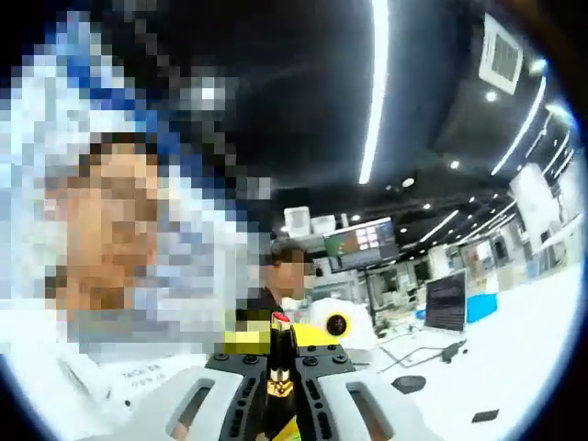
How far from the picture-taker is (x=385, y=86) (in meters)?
1.20

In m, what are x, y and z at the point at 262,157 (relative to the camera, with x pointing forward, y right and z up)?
(2.459, -0.288, 0.992)

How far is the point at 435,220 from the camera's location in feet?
12.57

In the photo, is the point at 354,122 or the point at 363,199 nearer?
the point at 354,122

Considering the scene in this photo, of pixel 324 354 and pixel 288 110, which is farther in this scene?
pixel 288 110

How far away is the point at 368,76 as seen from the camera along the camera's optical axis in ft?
4.44

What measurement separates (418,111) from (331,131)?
120.3 cm

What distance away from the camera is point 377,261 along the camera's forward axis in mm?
1434

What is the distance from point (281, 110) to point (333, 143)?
79.6 cm

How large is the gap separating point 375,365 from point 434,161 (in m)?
3.18

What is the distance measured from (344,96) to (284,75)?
2.207ft

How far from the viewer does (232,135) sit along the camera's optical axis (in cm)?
210.8

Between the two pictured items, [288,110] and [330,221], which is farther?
[330,221]

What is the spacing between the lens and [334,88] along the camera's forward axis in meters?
1.55

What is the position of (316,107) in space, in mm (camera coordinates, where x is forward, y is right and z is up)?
(1781, 357, 1359)

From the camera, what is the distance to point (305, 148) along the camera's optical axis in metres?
2.33

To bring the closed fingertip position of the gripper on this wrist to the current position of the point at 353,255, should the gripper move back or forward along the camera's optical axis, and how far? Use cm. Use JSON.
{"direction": "forward", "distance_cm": 140.0}

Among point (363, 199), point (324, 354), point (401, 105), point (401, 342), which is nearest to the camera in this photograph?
point (324, 354)

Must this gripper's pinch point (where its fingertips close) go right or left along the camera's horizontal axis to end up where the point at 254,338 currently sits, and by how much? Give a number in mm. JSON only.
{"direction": "left", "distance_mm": 25}

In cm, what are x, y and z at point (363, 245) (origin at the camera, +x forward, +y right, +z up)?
(149.9, 65.4, -11.7)

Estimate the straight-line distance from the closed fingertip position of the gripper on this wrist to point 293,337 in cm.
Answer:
4.0

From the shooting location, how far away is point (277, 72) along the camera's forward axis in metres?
1.41

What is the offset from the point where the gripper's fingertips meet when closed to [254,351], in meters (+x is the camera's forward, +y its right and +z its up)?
(-0.055, -0.024, 0.003)

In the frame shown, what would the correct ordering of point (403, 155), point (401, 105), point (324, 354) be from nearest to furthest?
point (324, 354) < point (401, 105) < point (403, 155)

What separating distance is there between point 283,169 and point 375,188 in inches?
63.11

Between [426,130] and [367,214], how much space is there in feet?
6.76

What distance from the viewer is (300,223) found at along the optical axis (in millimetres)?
2971
